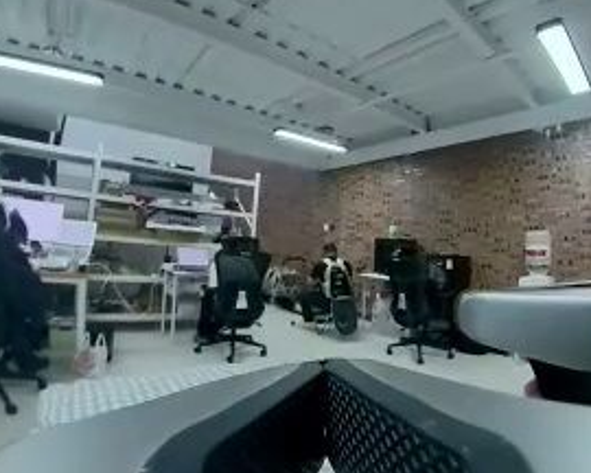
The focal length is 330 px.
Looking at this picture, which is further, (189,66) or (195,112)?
(195,112)

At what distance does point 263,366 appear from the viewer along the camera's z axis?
2814 millimetres

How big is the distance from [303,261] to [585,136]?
4649 millimetres

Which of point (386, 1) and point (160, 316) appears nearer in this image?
point (386, 1)

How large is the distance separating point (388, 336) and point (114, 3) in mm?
4273

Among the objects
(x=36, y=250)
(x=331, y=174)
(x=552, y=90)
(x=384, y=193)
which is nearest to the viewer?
(x=36, y=250)

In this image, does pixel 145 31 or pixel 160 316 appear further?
pixel 160 316

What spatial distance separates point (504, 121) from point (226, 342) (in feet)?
12.78

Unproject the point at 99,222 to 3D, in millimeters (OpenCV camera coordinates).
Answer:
(-2016, -106, 3140)

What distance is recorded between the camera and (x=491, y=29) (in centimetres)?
206.4

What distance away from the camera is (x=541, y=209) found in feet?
9.62

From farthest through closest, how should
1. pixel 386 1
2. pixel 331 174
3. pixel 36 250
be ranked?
pixel 331 174 → pixel 36 250 → pixel 386 1

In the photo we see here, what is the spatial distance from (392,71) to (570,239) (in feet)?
8.12

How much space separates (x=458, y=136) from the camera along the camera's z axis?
12.006 ft

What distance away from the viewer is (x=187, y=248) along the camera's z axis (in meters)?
3.48

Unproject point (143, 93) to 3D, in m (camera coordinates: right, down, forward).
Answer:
(-1.783, -1.618, 3.402)

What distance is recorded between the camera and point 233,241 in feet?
9.80

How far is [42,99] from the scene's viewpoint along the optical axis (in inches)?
122.28

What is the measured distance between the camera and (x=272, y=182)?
698.6cm

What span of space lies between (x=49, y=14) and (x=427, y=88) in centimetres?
382.4

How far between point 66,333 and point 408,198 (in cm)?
415.2

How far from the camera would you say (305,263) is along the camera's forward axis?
593.2 cm

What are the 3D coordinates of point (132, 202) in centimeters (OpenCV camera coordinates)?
(-172.7, -32.8, 329.3)
